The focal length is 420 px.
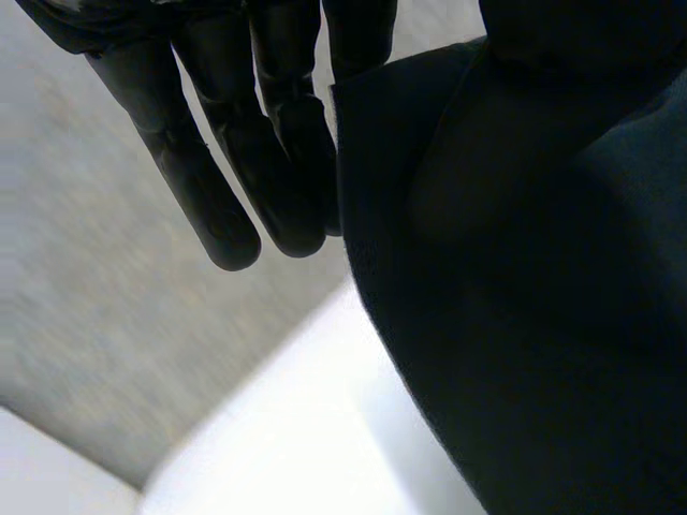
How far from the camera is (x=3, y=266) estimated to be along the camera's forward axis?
1.630 ft

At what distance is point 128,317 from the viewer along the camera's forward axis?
550 millimetres

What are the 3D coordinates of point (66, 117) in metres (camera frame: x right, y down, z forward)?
(-0.324, -0.167, 0.485)

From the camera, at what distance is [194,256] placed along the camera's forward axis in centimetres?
56.0

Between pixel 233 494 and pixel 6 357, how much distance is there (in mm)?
340

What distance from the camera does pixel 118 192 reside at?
0.518 metres

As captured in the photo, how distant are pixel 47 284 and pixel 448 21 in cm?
63.8

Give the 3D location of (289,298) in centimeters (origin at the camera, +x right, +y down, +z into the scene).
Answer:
(-8.0, 5.5, 60.9)

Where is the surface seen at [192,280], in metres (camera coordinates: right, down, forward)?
(-0.204, 0.026, 0.565)

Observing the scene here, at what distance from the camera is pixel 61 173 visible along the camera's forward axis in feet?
1.625

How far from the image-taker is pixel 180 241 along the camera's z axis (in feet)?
1.807

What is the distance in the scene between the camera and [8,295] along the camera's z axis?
19.85 inches

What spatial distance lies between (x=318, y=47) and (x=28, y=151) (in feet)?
1.220

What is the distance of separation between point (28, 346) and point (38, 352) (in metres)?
0.013

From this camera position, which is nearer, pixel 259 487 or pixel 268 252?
pixel 259 487

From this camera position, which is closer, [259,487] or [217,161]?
[259,487]

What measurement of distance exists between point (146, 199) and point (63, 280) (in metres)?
0.143

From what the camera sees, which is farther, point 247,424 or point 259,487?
point 247,424

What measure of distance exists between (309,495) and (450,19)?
61.9 cm

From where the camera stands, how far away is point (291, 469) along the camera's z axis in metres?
0.387

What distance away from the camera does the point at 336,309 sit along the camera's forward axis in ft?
1.900
